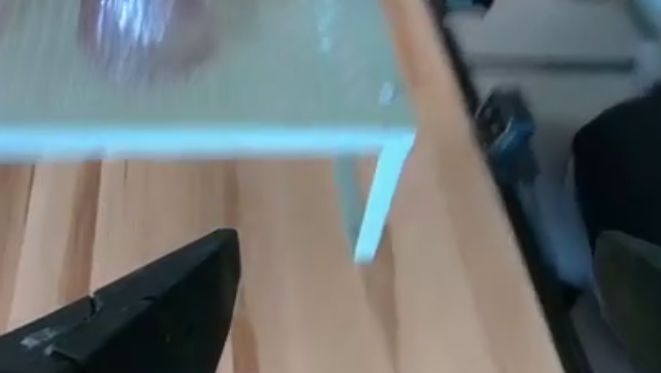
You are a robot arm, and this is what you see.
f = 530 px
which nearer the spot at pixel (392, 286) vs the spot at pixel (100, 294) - The spot at pixel (100, 294)
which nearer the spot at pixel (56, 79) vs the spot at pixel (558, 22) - The spot at pixel (56, 79)
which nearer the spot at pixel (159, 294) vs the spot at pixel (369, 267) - The spot at pixel (159, 294)
